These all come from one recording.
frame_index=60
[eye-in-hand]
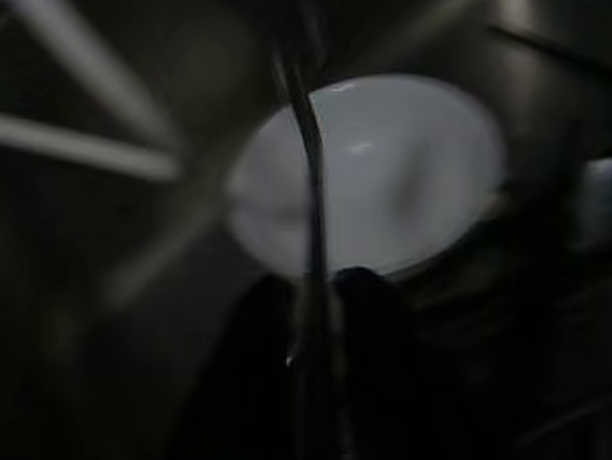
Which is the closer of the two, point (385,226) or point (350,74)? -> point (385,226)
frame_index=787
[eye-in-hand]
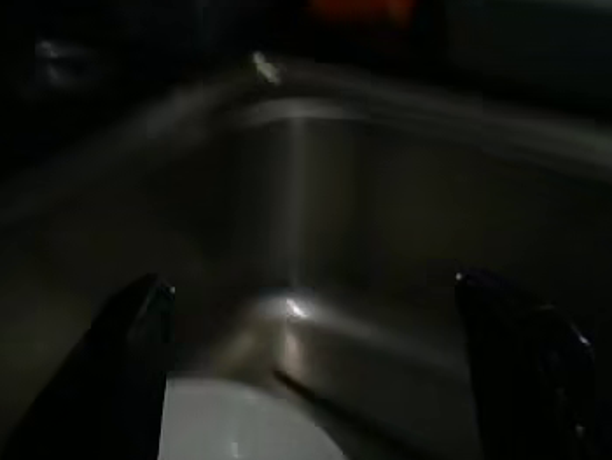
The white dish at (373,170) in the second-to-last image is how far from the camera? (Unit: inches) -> about 16.4 in
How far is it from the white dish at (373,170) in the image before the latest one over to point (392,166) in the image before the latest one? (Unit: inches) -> about 0.4 in
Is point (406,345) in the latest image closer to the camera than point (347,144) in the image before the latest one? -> no
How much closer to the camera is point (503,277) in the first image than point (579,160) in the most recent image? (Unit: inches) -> 2.2 in
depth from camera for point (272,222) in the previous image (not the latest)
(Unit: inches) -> about 16.2 in
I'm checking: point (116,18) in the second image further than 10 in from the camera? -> yes
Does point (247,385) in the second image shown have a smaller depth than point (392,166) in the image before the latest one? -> no
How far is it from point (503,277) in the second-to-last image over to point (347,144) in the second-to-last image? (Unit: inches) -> about 4.7 in
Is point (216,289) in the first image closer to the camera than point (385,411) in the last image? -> yes
